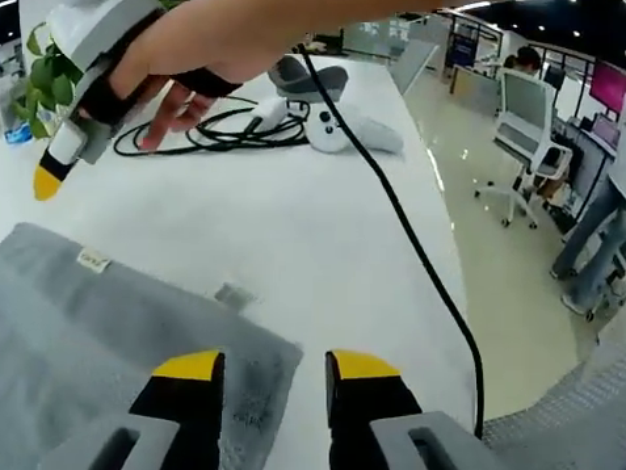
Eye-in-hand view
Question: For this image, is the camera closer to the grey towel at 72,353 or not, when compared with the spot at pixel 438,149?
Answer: yep

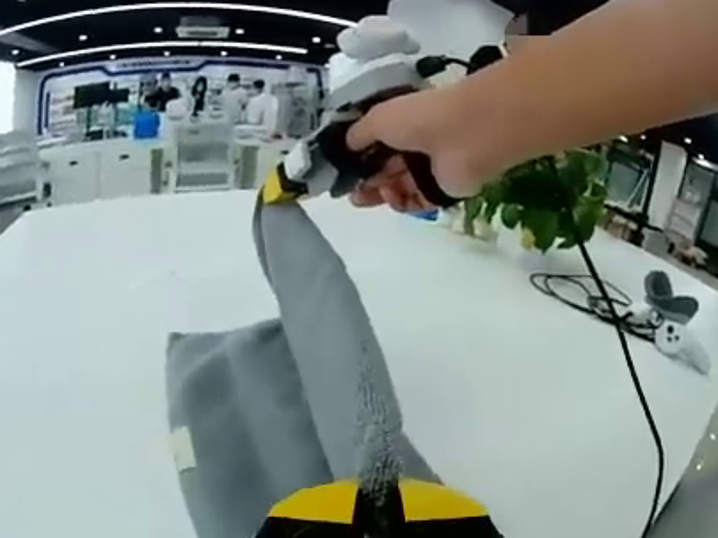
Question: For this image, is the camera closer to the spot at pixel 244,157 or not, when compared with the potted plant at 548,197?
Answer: nope

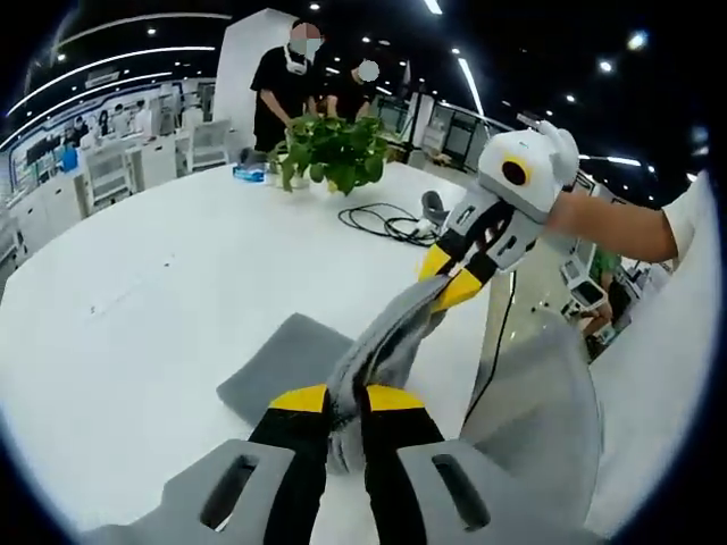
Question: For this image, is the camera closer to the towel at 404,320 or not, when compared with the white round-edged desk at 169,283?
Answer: yep

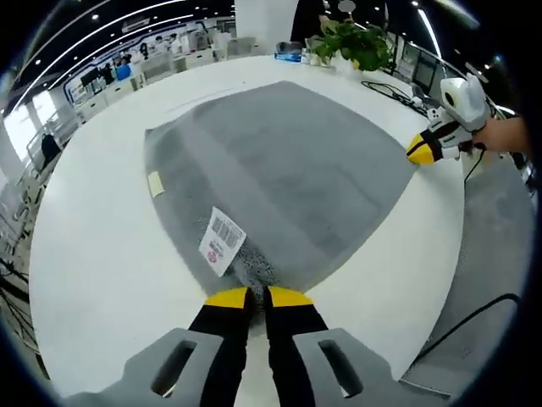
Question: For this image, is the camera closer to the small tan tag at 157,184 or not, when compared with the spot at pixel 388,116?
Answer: yep

